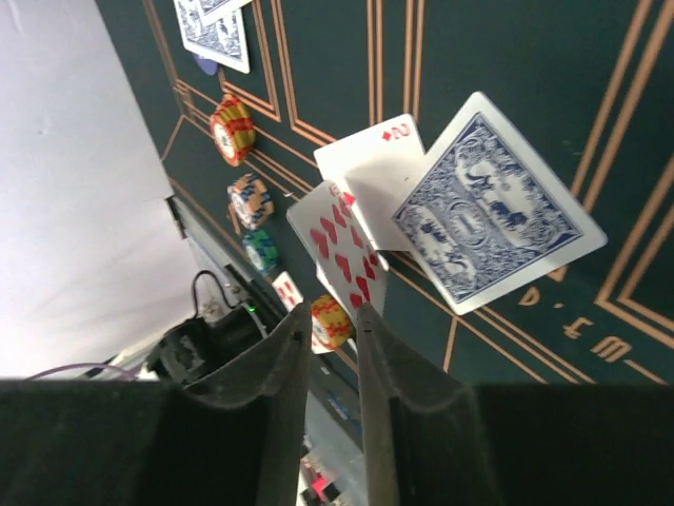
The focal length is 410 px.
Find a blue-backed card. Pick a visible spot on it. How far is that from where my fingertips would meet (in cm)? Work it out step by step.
Where the fingertips would meet: pixel (333, 312), depth ≈ 14.9 cm
Blue-backed card: pixel (490, 220), depth ≈ 15.7 cm
Ahead = object depth − fingertip depth = 15.7 − 14.9 = 0.8 cm
Right of the fingertips ≈ 5.9 cm
Down from the fingertips ≈ -3.4 cm
Distance = √(ahead² + right² + down²) = √(0.8² + 5.9² + (-3.4)²) = 6.9 cm
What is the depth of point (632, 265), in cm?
12.0
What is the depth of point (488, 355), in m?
0.199
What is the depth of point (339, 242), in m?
0.210
